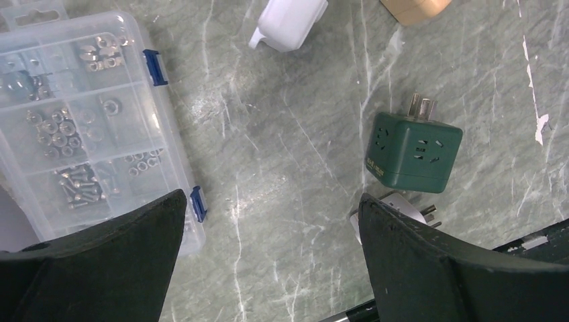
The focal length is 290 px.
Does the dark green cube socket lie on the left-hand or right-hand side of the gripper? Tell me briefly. Right, no doubt.
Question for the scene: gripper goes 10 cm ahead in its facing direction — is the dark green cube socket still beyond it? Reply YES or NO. NO
